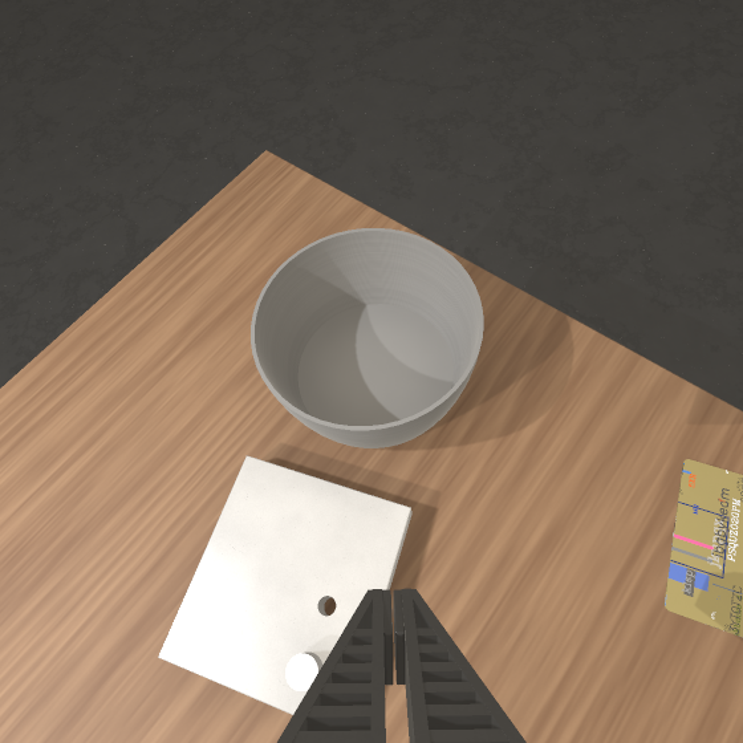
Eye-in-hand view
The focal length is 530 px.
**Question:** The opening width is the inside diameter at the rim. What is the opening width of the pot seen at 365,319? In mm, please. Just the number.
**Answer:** 123

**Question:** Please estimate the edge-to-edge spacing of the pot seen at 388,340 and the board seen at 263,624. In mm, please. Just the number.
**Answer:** 23

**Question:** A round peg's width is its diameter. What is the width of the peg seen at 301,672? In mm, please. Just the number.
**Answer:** 16

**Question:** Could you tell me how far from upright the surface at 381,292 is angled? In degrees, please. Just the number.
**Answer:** 15

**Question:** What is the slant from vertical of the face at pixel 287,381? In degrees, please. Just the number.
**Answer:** 13

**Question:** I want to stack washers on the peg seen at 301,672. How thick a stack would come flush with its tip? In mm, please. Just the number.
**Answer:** 14

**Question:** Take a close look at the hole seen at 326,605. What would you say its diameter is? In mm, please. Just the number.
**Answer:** 10

